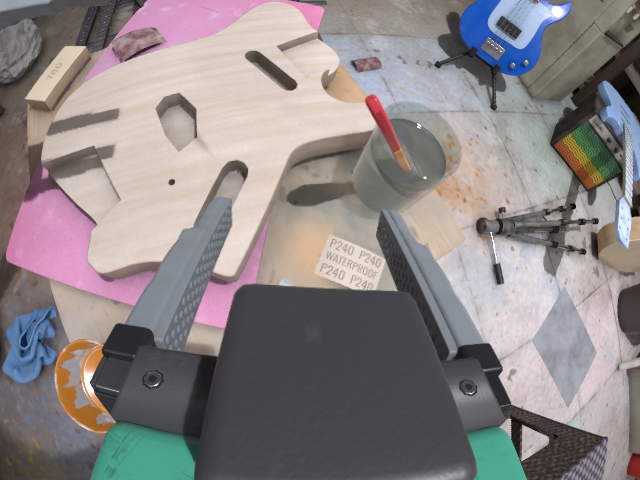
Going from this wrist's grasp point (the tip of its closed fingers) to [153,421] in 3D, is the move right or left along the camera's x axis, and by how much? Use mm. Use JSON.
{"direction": "left", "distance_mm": 23}

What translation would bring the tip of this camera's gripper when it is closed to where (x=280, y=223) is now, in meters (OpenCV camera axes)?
(-0.038, -0.006, 0.187)

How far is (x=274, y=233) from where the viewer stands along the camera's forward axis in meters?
0.351

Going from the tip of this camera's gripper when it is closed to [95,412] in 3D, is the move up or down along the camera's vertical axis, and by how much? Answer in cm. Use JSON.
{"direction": "down", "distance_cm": 18.3}

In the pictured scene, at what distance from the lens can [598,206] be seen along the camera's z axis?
3.344ft

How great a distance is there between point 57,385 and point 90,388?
4.4cm

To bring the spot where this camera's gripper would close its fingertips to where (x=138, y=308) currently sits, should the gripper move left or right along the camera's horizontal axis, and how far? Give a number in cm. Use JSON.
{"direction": "left", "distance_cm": 4.7}

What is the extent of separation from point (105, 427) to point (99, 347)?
0.269 ft

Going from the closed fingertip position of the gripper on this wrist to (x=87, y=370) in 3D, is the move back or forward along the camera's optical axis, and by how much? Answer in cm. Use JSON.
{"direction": "forward", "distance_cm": 6.6}

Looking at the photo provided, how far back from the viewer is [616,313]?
0.887m

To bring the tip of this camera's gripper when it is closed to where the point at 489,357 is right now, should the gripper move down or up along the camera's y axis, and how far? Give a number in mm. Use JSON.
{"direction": "down", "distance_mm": 47}

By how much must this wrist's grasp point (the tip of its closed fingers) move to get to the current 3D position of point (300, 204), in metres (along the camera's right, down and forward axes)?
(-0.015, -0.030, 0.198)

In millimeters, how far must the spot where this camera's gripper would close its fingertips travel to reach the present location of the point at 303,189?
210

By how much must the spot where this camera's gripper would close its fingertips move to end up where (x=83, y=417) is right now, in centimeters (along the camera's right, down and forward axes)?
(-21.3, 17.8, 2.7)

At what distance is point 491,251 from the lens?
0.821 meters

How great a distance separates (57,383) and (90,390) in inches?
1.74

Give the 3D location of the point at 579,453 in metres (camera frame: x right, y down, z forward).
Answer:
(0.432, 0.355, 0.296)

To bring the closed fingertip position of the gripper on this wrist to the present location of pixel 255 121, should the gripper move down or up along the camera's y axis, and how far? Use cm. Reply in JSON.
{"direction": "up", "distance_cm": 12.1}

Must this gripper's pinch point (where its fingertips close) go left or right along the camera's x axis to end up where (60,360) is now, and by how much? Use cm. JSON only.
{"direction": "left", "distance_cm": 22.9}

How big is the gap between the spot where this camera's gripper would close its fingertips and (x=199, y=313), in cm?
20.1
